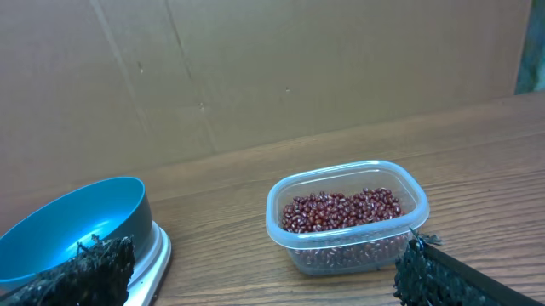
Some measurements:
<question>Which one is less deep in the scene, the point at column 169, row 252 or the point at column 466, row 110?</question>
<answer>the point at column 169, row 252</answer>
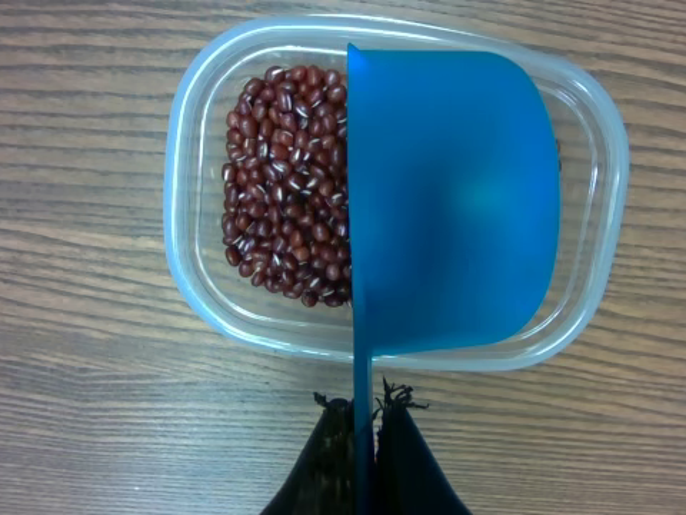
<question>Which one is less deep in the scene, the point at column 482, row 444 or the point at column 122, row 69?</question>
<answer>the point at column 122, row 69</answer>
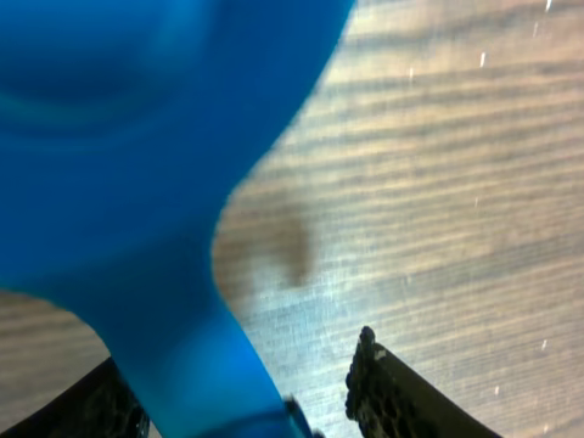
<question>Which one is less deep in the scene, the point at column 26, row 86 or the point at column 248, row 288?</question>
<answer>the point at column 26, row 86</answer>
